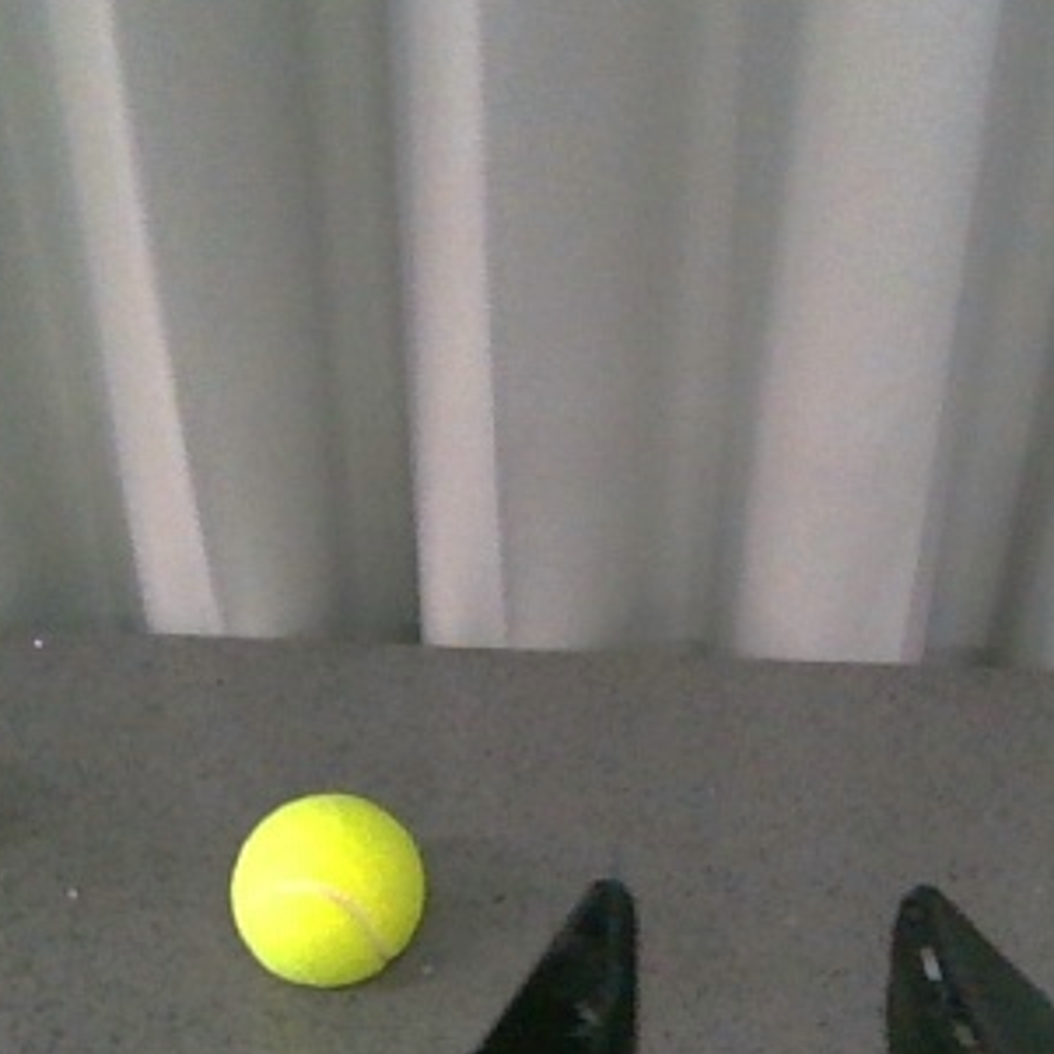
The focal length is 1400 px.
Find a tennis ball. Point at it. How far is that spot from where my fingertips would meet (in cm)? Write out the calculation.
Where the fingertips would meet: pixel (730, 922), depth ≈ 10.0 cm
Tennis ball: pixel (327, 880), depth ≈ 47.3 cm
Ahead = object depth - fingertip depth = 47.3 - 10.0 = 37.3 cm
Right of the fingertips ≈ -10.8 cm
Down from the fingertips ≈ 7.0 cm
Straight-line distance = sqrt(ahead^2 + right^2 + down^2) = sqrt(37.3^2 + (-10.8)^2 + 7.0^2) = 39.5 cm
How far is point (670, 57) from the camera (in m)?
0.57
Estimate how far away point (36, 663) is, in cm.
67.2
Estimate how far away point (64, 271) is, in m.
0.62
